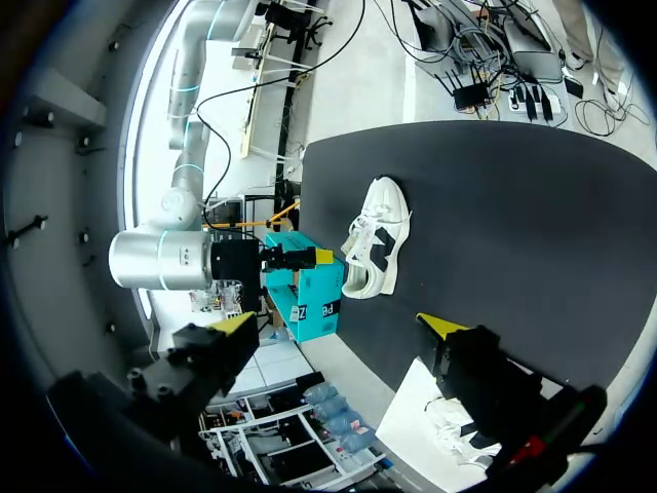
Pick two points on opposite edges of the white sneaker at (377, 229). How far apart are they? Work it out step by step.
Real span ≈ 27.7 cm
Opposite edges: (360, 298), (391, 179)
Apparent span = √((391 - 360)² + (298 - 179)²) = 123 px
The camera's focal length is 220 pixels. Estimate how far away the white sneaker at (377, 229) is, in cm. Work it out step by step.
Depth = focal length · real span / apparent span = 220 · 27.7 / 123 = 49.5 cm
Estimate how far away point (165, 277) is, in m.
0.24
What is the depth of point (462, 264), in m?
0.35
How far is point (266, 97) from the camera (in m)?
2.76
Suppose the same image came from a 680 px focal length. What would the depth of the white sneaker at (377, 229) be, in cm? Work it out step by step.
Depth = focal length · real span / apparent span = 680 · 27.7 / 123 = 153.1 cm
